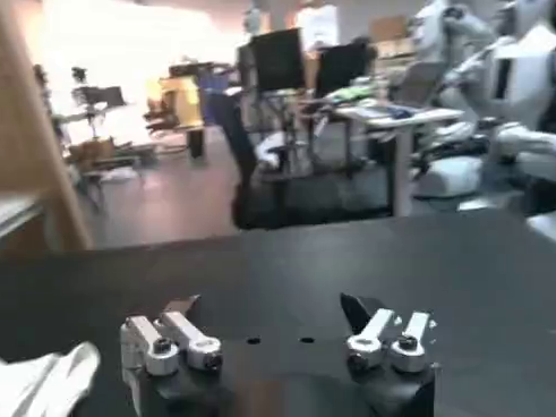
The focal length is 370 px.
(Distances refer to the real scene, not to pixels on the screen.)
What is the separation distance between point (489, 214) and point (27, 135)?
1.308 m

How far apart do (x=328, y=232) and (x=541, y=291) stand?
31.3 centimetres

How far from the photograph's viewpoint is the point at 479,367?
0.344 metres

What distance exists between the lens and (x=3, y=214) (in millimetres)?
1052

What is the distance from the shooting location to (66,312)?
51.0cm

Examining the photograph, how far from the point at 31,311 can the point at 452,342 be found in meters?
0.559

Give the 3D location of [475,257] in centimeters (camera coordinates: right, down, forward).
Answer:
(27.2, 6.8, 52.4)

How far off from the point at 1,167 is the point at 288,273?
118.3cm

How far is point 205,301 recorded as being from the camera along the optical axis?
19.49 inches

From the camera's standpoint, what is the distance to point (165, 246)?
68.8cm

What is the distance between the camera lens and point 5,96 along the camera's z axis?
1113 millimetres

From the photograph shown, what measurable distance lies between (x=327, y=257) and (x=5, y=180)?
47.73 inches

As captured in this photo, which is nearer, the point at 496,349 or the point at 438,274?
the point at 496,349

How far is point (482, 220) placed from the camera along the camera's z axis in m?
0.631

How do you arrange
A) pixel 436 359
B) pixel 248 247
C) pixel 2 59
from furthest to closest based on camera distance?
pixel 2 59 → pixel 248 247 → pixel 436 359

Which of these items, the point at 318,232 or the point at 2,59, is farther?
the point at 2,59

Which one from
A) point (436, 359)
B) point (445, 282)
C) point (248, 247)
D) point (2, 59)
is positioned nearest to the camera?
point (436, 359)

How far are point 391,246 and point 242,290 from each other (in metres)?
0.242

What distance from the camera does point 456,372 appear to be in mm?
341

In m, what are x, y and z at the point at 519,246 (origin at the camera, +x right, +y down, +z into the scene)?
(0.341, 0.054, 0.539)

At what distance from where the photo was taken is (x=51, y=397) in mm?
354

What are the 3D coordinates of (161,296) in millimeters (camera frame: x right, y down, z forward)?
(-168, 126, 521)
